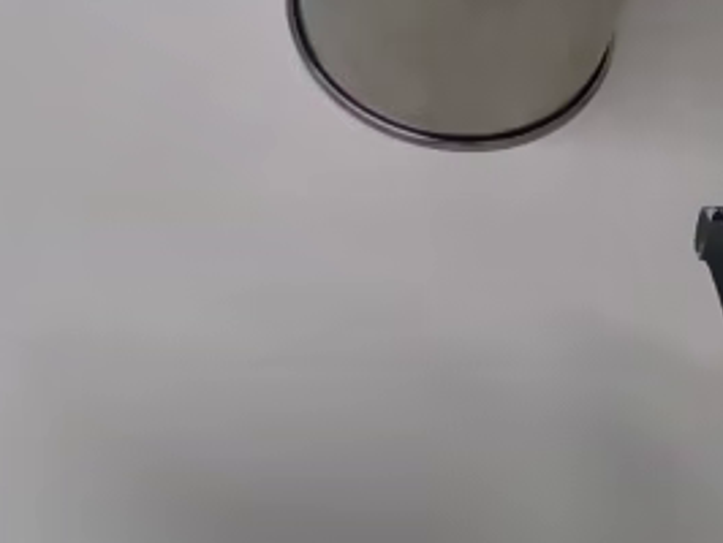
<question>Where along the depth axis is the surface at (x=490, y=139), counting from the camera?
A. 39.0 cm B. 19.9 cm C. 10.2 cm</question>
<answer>B. 19.9 cm</answer>
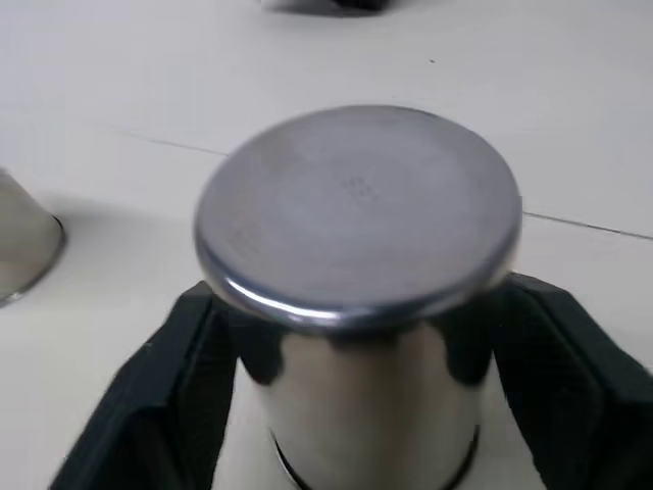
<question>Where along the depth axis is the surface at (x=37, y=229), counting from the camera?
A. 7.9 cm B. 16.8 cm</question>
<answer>B. 16.8 cm</answer>
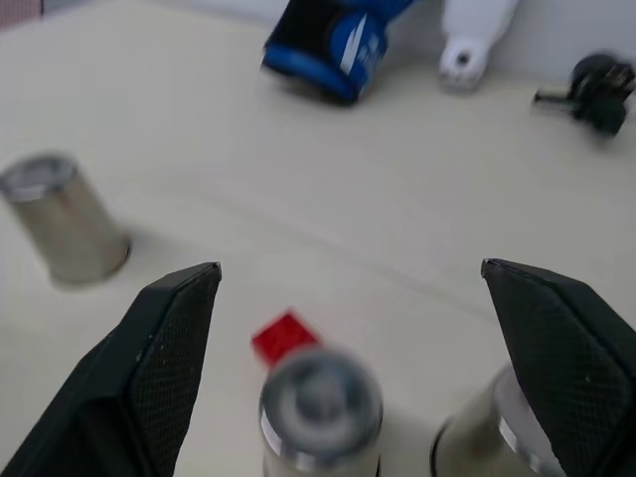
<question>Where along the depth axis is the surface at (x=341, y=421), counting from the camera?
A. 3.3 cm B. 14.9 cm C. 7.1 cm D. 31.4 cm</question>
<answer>B. 14.9 cm</answer>
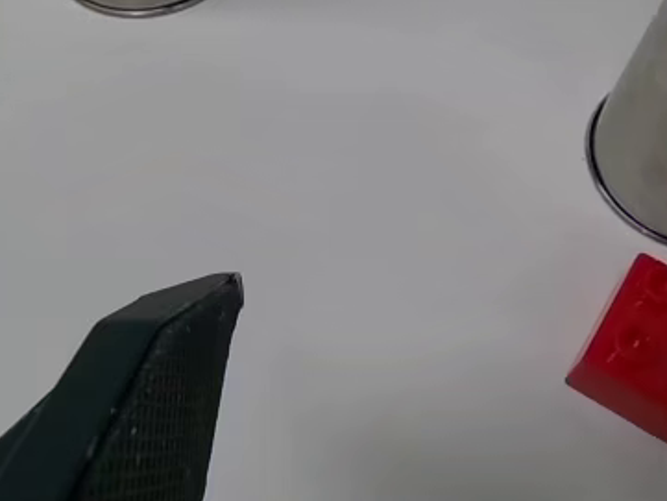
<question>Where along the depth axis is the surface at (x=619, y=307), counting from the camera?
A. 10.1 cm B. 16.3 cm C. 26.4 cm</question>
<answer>B. 16.3 cm</answer>
